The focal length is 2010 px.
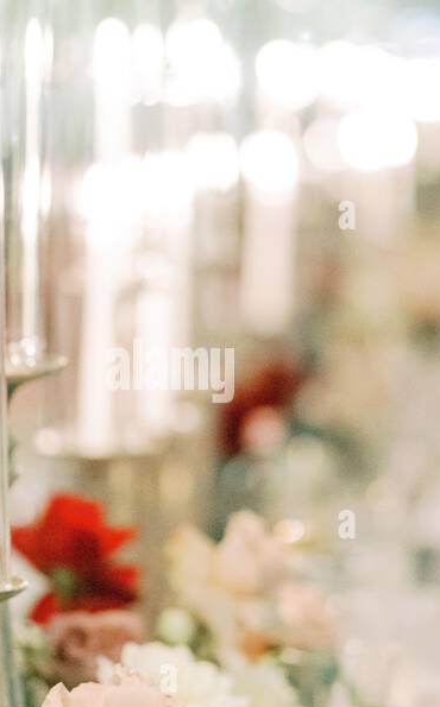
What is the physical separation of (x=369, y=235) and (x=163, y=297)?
4.69 metres

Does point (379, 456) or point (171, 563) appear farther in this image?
point (379, 456)

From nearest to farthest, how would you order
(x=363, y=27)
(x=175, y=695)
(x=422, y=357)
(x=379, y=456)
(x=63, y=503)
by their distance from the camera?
(x=175, y=695) < (x=63, y=503) < (x=379, y=456) < (x=422, y=357) < (x=363, y=27)

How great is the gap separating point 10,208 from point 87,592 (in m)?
0.38

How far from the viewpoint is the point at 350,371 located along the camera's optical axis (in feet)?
21.7

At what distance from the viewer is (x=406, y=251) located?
318 inches

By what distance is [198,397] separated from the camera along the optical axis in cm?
464

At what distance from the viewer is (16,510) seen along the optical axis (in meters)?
2.55

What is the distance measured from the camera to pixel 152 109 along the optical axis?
9.55 feet

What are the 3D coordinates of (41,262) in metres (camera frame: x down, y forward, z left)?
(-0.08, 1.79, 0.16)

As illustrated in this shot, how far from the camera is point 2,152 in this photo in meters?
1.69

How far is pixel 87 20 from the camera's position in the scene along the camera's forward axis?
251cm

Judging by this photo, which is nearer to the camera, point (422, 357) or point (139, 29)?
point (139, 29)

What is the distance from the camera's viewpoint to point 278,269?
714 cm

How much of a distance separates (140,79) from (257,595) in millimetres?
974

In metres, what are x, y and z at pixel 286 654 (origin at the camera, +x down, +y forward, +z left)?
(0.29, 1.95, -0.06)

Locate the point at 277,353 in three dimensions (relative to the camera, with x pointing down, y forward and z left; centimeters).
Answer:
(0, 694, -20)

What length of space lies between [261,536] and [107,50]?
0.79 m

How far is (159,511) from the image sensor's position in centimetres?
304

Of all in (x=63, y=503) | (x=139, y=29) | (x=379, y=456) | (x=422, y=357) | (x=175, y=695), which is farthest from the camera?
(x=422, y=357)

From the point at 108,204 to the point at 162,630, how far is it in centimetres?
84

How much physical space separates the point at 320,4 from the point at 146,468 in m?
5.18
